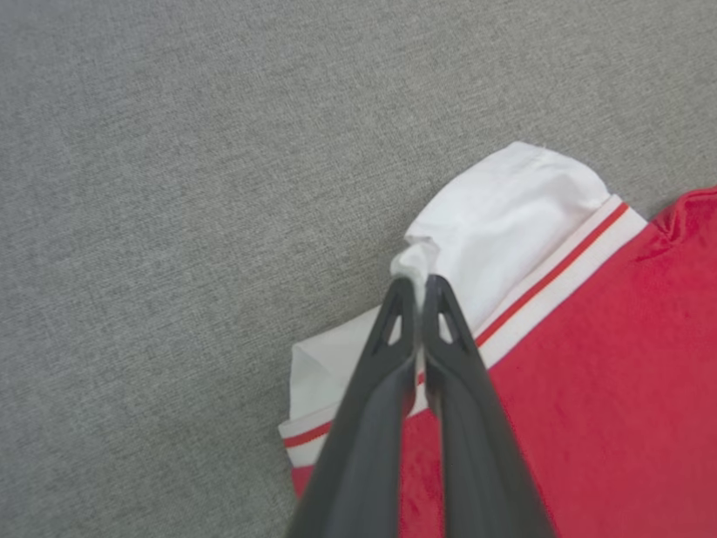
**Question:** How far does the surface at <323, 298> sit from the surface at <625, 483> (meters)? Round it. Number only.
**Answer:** 0.14

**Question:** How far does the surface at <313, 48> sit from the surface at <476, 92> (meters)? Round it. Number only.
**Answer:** 0.07

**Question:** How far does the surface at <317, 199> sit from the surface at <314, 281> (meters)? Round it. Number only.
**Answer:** 0.03

